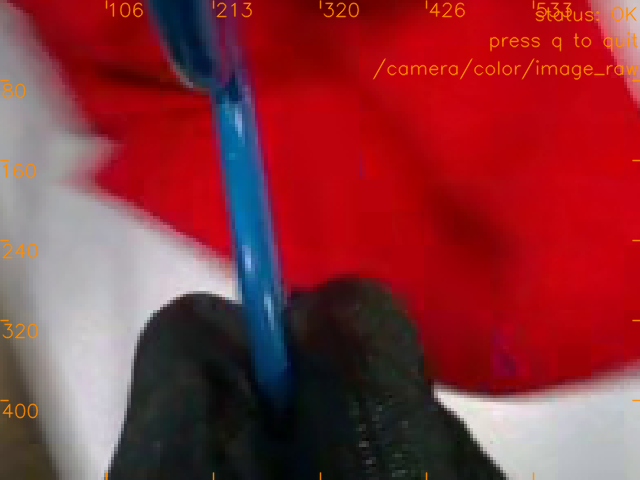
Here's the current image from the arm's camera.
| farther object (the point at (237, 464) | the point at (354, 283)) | point at (354, 283) |
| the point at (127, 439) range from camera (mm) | 72 |
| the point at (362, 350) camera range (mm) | 75 |
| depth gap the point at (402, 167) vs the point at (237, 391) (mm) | 213 |
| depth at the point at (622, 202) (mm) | 284 |
